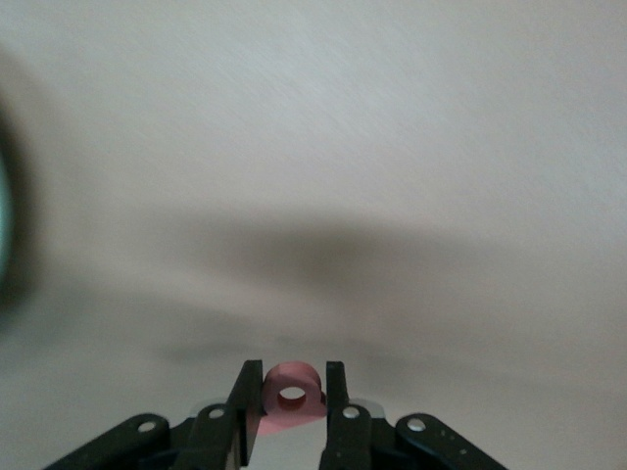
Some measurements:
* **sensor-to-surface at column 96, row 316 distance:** 8.1 inches
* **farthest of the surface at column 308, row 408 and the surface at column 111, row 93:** The surface at column 111, row 93
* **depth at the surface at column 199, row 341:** 8.2 inches
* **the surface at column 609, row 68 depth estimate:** 7.0 inches
